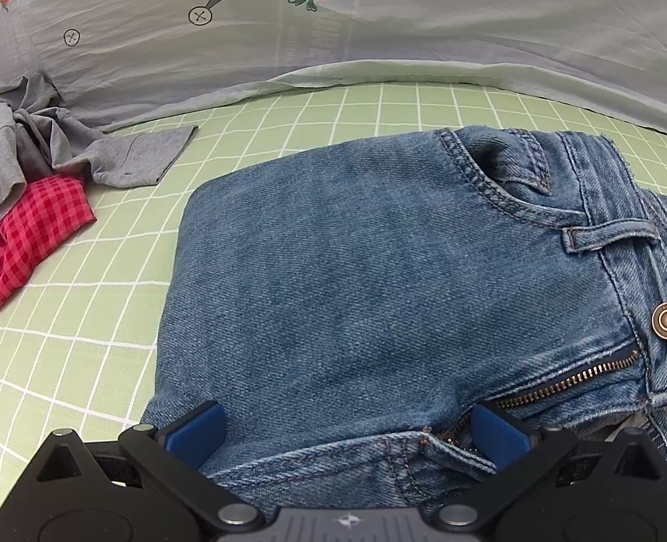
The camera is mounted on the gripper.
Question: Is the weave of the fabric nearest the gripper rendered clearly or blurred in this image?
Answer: The weave of the nearest fabric is rendered clearly and in focus.

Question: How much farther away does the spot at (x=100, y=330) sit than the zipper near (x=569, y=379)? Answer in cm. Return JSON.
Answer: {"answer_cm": 9.8}

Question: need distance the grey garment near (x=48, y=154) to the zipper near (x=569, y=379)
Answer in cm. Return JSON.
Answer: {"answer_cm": 49.9}

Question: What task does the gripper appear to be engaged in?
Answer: It appears to be handling or folding clothing.

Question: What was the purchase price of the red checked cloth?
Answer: The photo cannot show its price.

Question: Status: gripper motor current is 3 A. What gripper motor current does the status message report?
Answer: It reports 3 A.

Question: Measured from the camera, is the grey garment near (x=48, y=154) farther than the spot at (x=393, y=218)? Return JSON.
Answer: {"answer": true}

